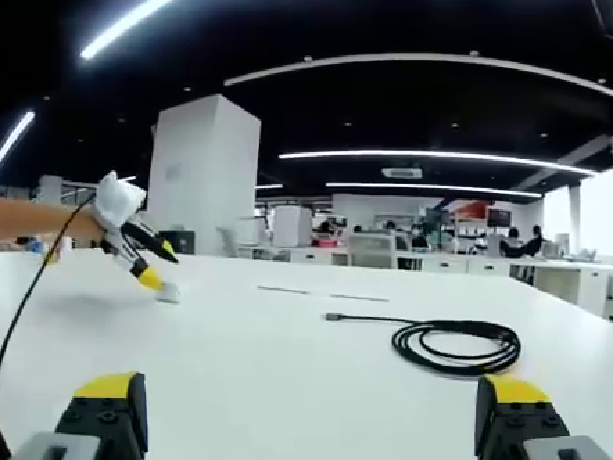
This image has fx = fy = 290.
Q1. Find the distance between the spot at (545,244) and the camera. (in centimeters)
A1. About 370.8 cm

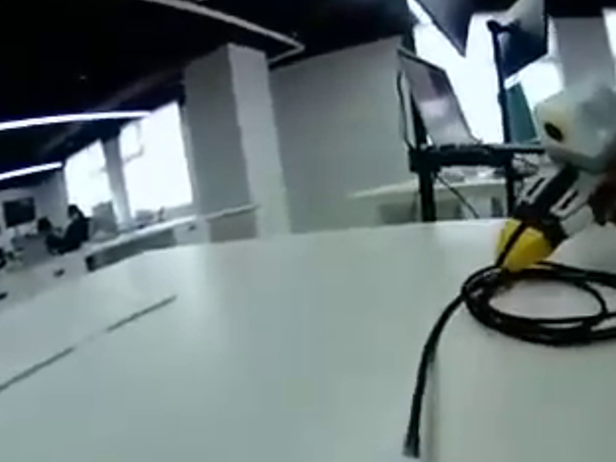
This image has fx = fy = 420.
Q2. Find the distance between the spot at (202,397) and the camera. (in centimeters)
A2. About 23.7 cm

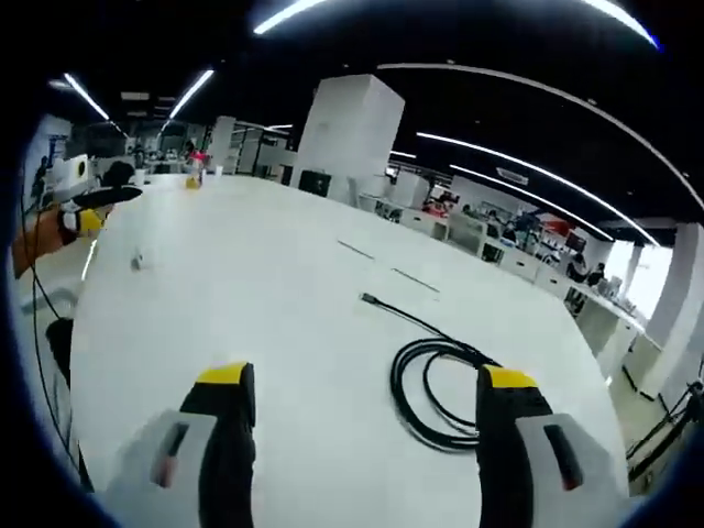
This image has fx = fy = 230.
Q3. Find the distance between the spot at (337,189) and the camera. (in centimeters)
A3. About 318.4 cm

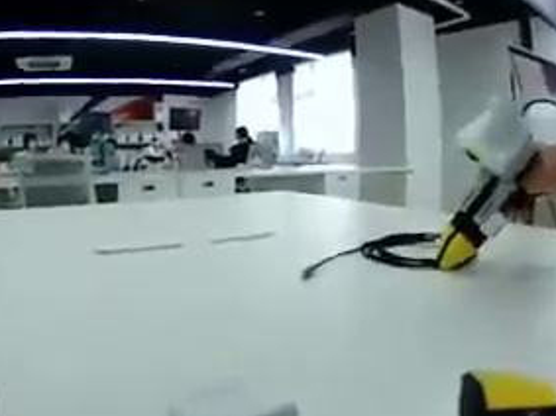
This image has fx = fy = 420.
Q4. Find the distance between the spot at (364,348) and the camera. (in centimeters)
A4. About 29.4 cm

